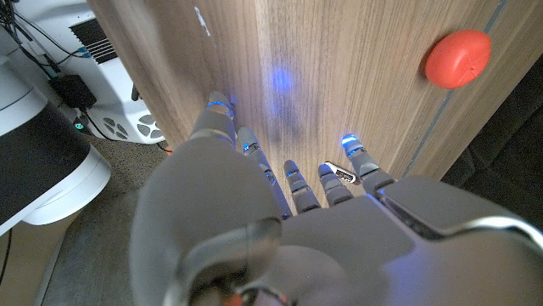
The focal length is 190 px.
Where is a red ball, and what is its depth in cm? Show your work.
Position in the image: (459, 58)
Opposite edges: (440, 40), (476, 76)
Apparent size = √((476 − 440)² + (76 − 40)²) = 51 px
Physical size ≈ 6.4 cm
Depth = focal length × physical size / apparent size = 190 × 6.4 / 51 = 23.8 cm
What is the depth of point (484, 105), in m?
0.443
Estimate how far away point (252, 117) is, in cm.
21.2
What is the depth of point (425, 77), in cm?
29.3
